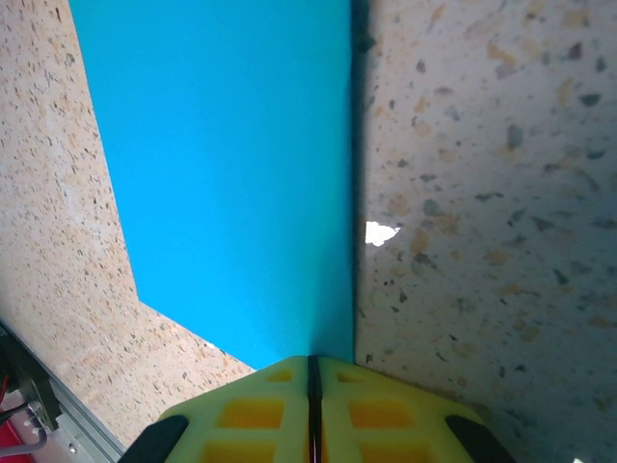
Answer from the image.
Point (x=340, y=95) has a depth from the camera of 6.3 centimetres.
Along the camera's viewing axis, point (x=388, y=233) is 6.8 centimetres out.
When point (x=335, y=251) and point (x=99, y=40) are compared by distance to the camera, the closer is point (x=335, y=251).
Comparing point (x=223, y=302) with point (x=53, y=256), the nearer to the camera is point (x=223, y=302).
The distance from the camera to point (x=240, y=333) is 10.8 centimetres.
